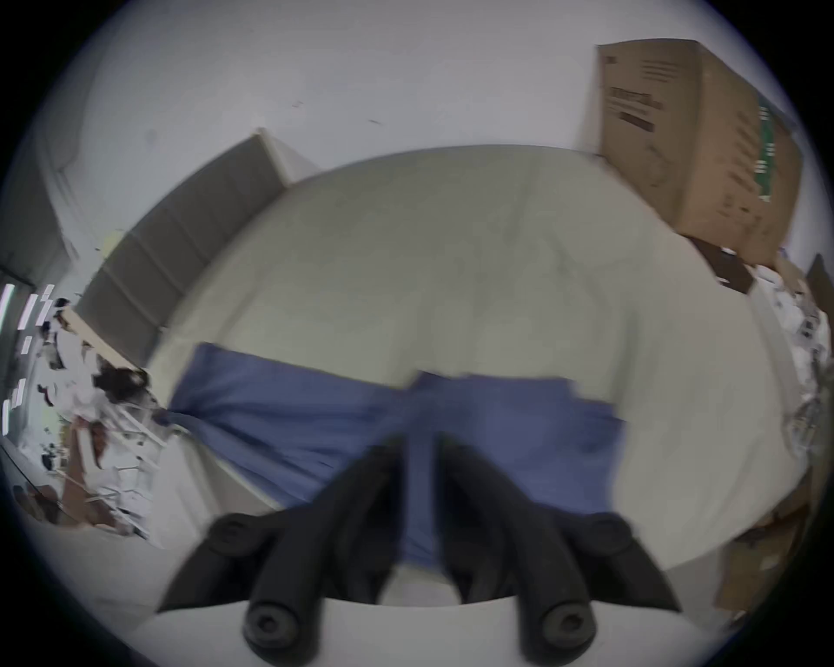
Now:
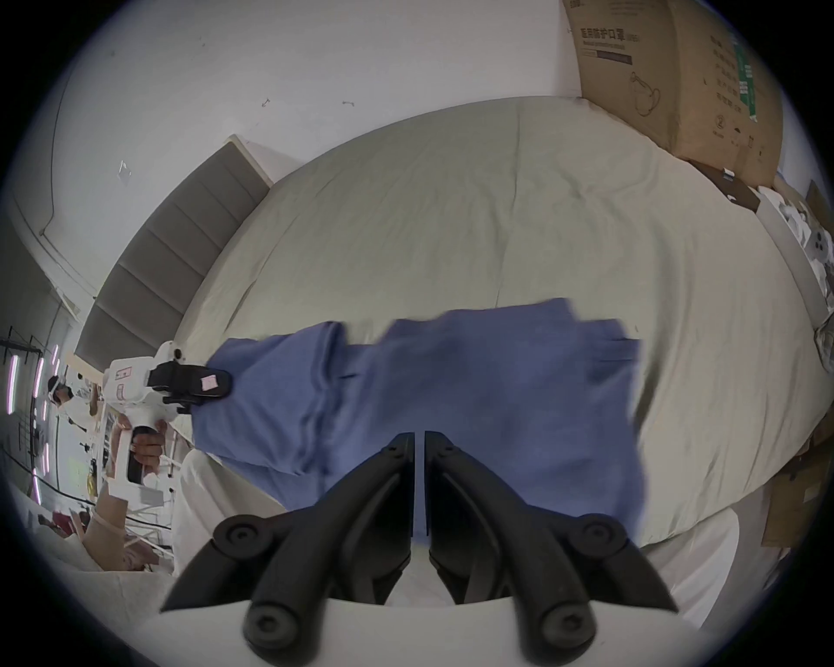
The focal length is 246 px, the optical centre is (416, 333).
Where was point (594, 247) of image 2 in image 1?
[566, 320]
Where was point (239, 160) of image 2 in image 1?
[262, 154]
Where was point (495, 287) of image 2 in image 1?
[470, 345]
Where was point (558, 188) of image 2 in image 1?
[549, 255]
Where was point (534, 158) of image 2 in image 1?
[535, 219]
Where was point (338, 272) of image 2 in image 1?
[337, 299]
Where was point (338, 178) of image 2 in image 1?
[352, 199]
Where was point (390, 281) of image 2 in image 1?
[382, 321]
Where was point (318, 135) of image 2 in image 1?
[341, 146]
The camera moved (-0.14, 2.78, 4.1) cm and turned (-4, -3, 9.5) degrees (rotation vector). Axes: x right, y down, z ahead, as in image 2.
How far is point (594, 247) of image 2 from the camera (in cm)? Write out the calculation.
In image 1: (566, 320)
Lens distortion: too large to triangulate
Estimated depth ≈ 20.9 cm
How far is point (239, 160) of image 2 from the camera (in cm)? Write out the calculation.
In image 1: (262, 154)
Lens distortion: too large to triangulate
Estimated depth ≈ 78.4 cm
